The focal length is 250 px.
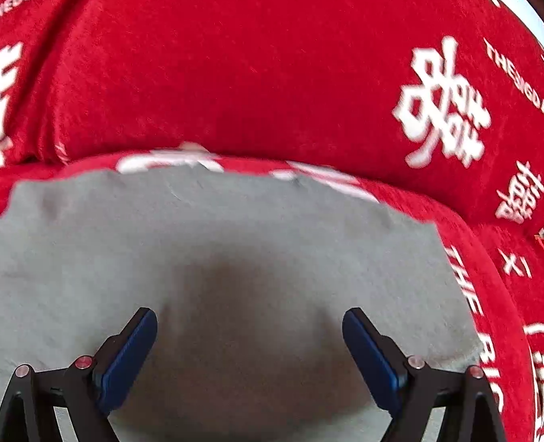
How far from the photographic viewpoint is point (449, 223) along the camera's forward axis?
308 mm

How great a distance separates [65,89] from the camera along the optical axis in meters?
0.226

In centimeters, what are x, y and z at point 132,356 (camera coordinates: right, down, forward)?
(-5.3, 5.2, 7.3)

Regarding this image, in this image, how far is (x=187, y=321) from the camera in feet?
0.425

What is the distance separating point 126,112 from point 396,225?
1.139 ft

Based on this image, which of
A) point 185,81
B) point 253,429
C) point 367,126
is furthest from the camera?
point 367,126

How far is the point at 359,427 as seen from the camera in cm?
9.3

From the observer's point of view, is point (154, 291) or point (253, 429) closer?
point (253, 429)

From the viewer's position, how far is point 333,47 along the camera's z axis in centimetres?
22.2

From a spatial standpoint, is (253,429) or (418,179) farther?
(418,179)

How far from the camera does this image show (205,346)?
0.120 m

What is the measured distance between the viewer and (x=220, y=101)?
25.8 centimetres

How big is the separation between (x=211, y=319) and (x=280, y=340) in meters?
0.042

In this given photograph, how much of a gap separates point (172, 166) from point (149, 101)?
0.092m

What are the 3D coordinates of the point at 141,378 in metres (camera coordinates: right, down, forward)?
(-0.067, 0.082, 0.097)

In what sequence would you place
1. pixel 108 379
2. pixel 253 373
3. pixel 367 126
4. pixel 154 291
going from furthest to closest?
1. pixel 367 126
2. pixel 154 291
3. pixel 253 373
4. pixel 108 379

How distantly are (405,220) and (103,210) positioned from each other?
0.308m

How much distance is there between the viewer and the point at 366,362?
0.083 metres

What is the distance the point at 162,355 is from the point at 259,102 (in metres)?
0.260

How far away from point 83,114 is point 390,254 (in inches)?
16.37

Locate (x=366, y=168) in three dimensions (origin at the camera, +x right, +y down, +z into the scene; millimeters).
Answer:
(132, -74, 323)

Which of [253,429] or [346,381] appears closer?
[253,429]

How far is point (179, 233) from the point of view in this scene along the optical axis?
0.603 feet
